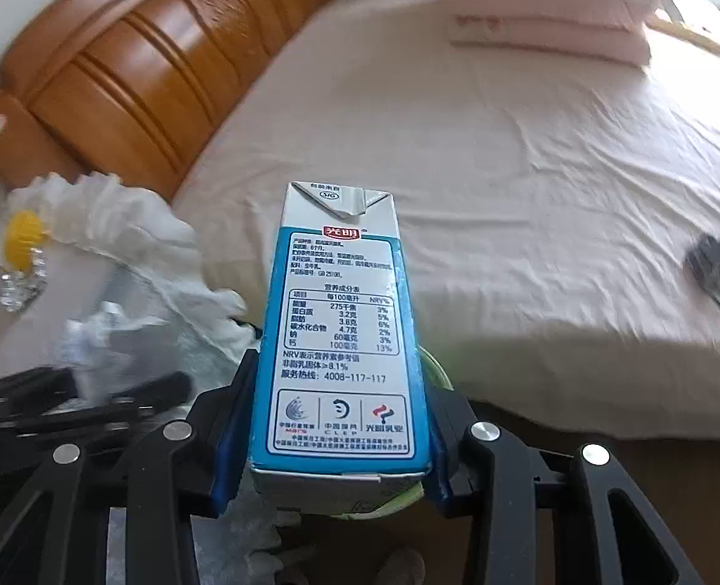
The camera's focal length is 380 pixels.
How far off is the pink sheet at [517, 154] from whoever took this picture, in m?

It's about 0.683 metres away.

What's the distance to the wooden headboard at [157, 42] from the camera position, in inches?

Roughly 27.3 inches from the viewpoint.

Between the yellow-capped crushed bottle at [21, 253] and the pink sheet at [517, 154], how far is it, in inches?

33.7 inches

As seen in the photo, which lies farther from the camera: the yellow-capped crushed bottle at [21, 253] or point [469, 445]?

Farther: the yellow-capped crushed bottle at [21, 253]

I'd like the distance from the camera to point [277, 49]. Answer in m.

1.087 metres, roughly.

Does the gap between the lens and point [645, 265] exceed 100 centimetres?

No

